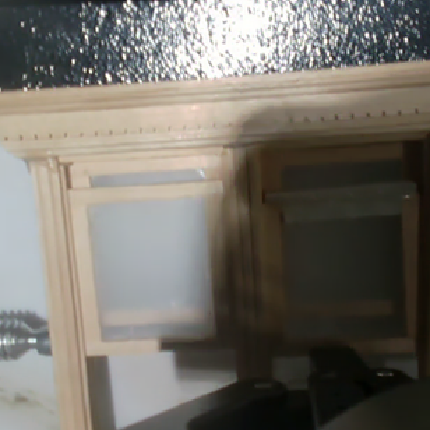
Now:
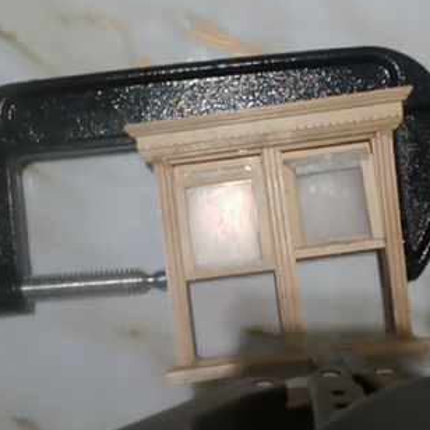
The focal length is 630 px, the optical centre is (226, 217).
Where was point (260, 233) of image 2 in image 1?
[214, 284]
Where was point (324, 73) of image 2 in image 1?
[353, 4]
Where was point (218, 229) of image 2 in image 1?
[143, 274]
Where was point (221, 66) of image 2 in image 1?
out of view
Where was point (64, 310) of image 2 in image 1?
out of view
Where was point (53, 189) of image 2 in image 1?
out of view
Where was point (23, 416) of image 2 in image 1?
out of view
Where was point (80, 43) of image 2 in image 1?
out of view
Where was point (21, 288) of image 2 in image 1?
out of view
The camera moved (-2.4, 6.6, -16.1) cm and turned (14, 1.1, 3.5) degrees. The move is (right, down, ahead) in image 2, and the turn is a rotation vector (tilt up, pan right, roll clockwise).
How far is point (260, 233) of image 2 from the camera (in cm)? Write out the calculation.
Same point in image 1: (214, 284)
Lens distortion: small
With the camera's turn undone = (214, 284) rotated by (-14, -1.1, -3.5) degrees = (210, 448)
Parallax in y = 448 - 233 = 215 px
Pixels from centre = 448 - 217 = 231 px
Depth = (focal length * move down - pixels from centre * move ahead) / parallax = (630 * 6.6 - 231 * (-16.1)) / 215 = (4158 - (-3719.1)) / 215 = 7877.1 / 215 = 36.6 cm
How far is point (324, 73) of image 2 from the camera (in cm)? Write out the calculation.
Same point in image 1: (353, 4)
Lens distortion: small
With the camera's turn undone = (353, 4) rotated by (-14, -1.1, -3.5) degrees = (326, 159)
Parallax in y = 159 - 73 = 86 px
Pixels from centre = 159 - 217 = -58 px
Depth = (focal length * move down - pixels from centre * move ahead) / parallax = (630 * 6.6 - (-58) * (-16.1)) / 86 = (4158 - 933.8) / 86 = 3224.2 / 86 = 37.5 cm
